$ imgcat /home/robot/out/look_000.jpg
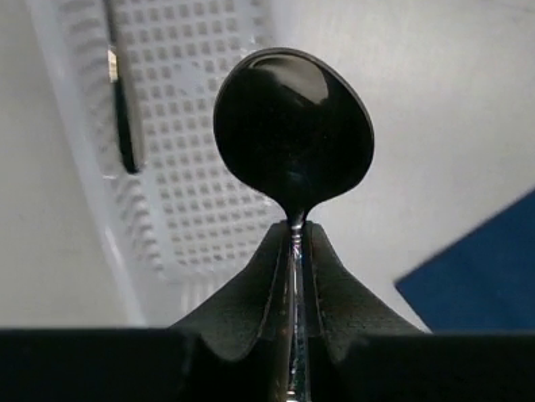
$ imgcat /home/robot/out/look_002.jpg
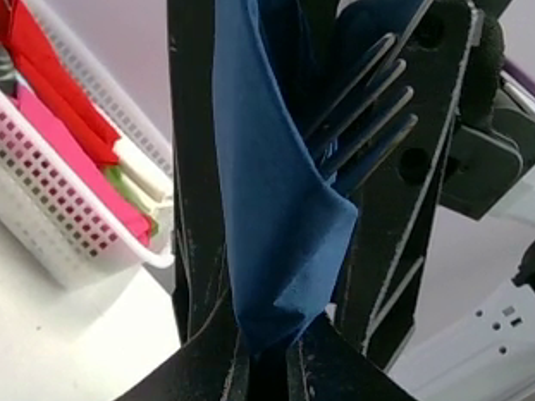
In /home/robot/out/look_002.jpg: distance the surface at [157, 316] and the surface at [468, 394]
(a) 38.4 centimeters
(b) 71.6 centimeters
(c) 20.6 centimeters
(a)
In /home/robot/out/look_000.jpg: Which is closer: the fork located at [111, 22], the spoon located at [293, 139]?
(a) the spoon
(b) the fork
(a)
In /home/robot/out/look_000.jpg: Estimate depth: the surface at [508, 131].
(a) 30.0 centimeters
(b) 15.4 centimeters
(a)
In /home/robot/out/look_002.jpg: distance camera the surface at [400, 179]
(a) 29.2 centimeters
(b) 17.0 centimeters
(b)
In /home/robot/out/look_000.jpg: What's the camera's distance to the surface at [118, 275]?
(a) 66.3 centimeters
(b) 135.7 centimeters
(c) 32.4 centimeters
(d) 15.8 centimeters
(c)
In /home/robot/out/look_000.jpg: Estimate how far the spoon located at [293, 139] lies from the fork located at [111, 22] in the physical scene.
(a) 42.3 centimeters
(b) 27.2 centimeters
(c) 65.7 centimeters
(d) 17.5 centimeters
(d)
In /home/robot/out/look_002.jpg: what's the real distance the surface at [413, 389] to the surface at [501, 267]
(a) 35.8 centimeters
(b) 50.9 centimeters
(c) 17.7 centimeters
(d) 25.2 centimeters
(a)
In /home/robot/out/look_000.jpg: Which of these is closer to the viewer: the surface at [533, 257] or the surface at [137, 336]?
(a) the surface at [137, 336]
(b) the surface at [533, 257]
(a)
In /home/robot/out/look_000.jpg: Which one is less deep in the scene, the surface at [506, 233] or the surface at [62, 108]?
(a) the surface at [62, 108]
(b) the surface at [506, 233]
(a)
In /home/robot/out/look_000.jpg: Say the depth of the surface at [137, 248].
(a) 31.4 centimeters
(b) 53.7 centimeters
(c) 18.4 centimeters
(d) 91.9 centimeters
(a)
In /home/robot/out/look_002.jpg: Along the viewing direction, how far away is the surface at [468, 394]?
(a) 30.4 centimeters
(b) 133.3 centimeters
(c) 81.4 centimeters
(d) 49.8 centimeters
(d)
